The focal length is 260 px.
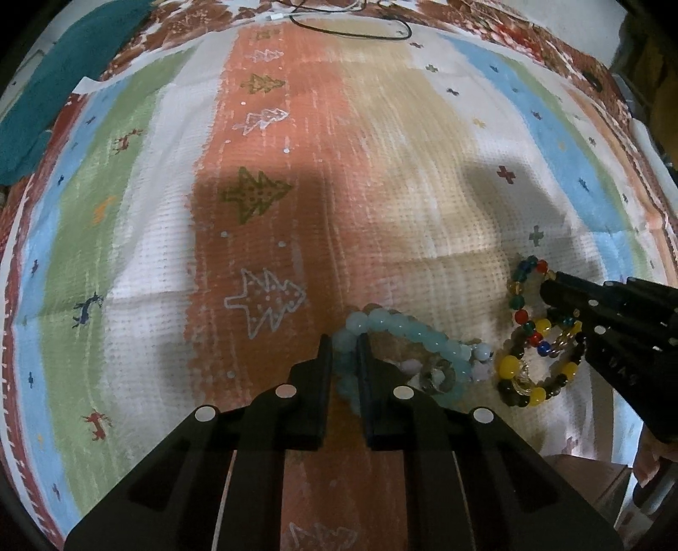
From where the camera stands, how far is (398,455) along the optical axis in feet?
0.357

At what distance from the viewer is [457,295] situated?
13.9 centimetres

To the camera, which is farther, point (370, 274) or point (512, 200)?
point (512, 200)

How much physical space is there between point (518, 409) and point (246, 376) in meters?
0.159

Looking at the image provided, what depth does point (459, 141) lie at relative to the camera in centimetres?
17.6

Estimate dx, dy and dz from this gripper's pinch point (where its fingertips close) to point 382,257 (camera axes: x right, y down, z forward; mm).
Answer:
(21, -47, 11)

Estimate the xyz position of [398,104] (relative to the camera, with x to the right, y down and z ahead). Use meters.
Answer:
(0.047, -0.151, 0.184)

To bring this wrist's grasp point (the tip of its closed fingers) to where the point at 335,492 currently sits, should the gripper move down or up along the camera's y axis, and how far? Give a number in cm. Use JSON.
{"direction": "down", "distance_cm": 7.1}

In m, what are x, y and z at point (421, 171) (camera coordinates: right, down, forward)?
(0.054, -0.075, 0.163)

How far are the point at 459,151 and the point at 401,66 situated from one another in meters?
0.140

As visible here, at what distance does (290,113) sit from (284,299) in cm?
14.3

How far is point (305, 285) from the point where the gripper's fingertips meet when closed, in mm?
37

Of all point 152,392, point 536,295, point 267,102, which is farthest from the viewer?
point 267,102

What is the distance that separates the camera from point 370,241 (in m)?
0.144

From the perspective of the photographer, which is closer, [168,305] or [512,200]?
[168,305]

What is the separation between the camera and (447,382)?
0.401 ft

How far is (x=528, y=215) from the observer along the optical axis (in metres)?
0.160

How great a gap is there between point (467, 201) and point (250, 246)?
142 mm

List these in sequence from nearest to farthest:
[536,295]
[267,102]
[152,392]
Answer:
[152,392] → [536,295] → [267,102]

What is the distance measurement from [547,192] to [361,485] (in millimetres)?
260

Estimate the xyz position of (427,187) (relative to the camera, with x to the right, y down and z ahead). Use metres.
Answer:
(0.056, -0.061, 0.159)

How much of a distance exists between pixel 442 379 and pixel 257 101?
0.787ft

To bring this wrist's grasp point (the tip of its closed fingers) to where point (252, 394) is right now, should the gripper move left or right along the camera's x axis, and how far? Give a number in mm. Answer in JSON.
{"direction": "left", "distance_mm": 43}

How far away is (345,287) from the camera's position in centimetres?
13.5

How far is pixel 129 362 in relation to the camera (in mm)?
106

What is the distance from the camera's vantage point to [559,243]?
0.155 m

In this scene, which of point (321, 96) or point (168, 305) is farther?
point (321, 96)
